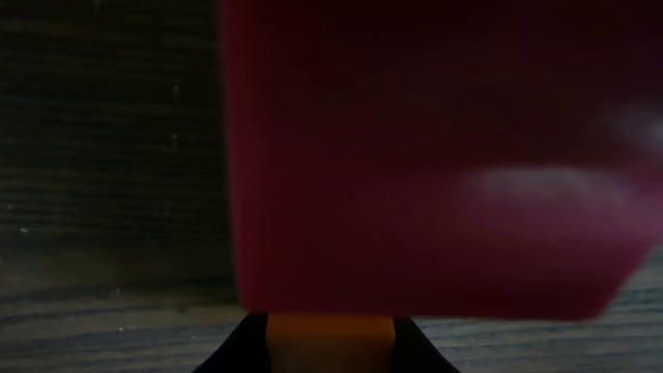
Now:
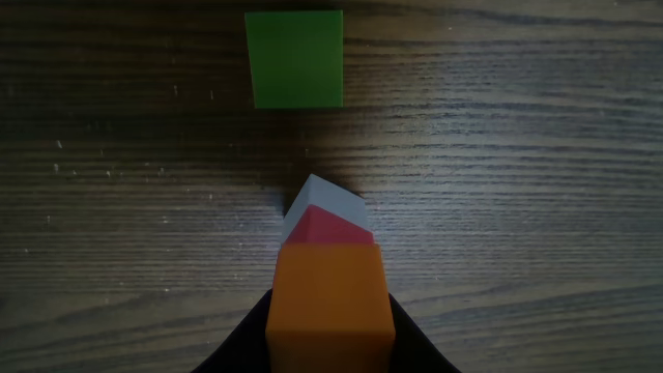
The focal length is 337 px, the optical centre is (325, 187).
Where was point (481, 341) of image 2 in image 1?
[573, 343]
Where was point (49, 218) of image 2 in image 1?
out of view
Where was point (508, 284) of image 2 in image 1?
[660, 255]
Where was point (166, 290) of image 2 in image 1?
[24, 231]
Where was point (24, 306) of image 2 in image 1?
out of view
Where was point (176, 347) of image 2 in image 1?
[63, 336]
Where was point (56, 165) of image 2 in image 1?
out of view
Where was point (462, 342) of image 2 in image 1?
[544, 344]
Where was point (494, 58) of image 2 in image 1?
out of view
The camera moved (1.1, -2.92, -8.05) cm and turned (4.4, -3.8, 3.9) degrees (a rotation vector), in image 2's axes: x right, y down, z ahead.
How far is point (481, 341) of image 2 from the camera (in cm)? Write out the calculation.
Same point in image 1: (573, 343)
Lens distortion: small
With the camera's turn undone = (573, 343) rotated by (-4.4, 3.8, -3.9) degrees = (632, 366)
Disparity in x = 632 - 481 = 151 px
Pixels from centre = 632 - 325 = 307 px
Depth = (focal length * move right - pixels from centre * move ahead) / disparity = (337 * 1.1 - 307 * (-8.05)) / 151 = (370.7 - (-2471.35)) / 151 = 2842.05 / 151 = 18.8 cm
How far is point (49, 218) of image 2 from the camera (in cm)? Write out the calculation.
Same point in image 1: out of view, so can't triangulate
Depth: about 14.7 cm
